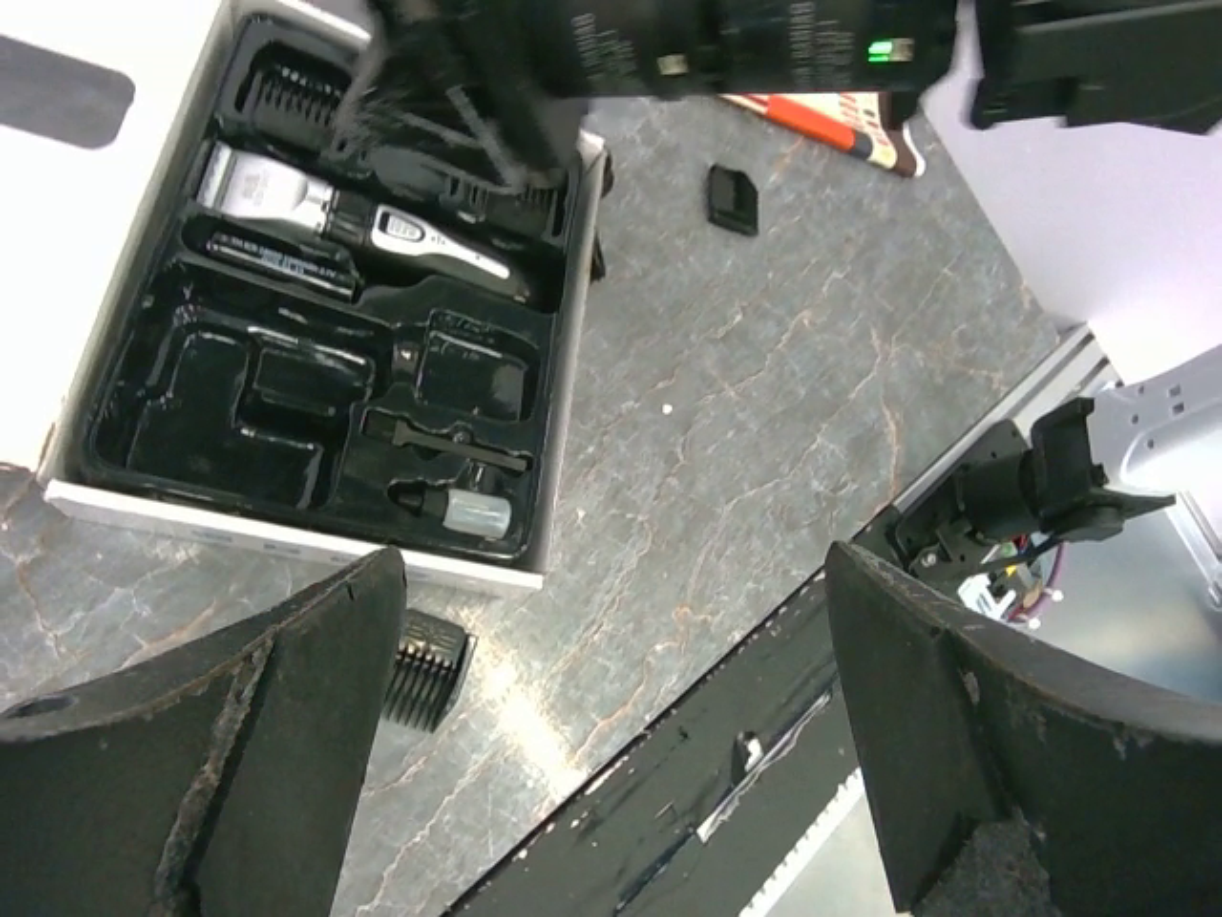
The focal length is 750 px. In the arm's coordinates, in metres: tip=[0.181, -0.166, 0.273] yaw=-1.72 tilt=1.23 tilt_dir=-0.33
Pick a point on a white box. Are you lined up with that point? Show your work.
White box: pixel (79, 211)
Spot straight below the gripper: (384, 644)
Error right in the picture: about -0.151 m
Error up in the picture: about 0.167 m
Picture right, in the arm's axes = (cos(yaw), sin(yaw)) = (cos(-1.72), sin(-1.72)) = (-0.149, -0.989)
Picture up, in the arm's axes = (-sin(yaw), cos(yaw)) = (0.989, -0.149)
Move = error right * picture right + error up * picture up = -0.151 * (-0.149, -0.989) + 0.167 * (0.989, -0.149) = (0.188, 0.124) m
Goal = tip + move = (0.181, -0.166) + (0.188, 0.124) = (0.369, -0.042) m
Length of the move = sqrt(0.188^2 + 0.124^2) = 0.225 m
Lined up (within 0.02 m)? 0.225 >= 0.02, so no
